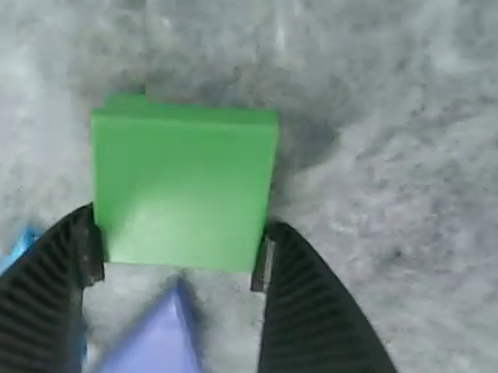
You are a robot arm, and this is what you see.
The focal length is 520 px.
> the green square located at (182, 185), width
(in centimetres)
Approx. 3.8 centimetres
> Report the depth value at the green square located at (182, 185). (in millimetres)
Approx. 110 millimetres
